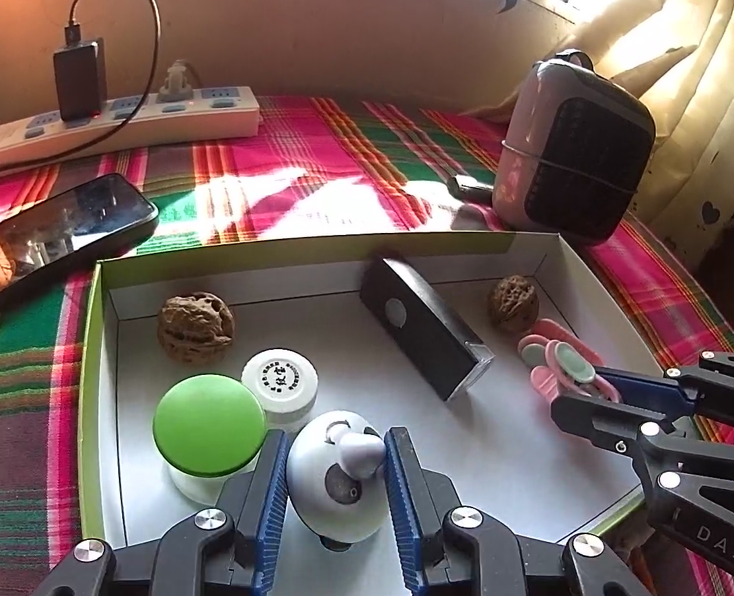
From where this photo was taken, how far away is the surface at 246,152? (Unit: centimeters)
28.9 centimeters

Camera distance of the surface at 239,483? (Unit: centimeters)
8.6 centimeters

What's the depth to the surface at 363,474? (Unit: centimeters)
10.2 centimeters

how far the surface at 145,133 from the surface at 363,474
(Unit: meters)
0.300 meters

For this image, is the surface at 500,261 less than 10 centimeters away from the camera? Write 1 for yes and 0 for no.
0

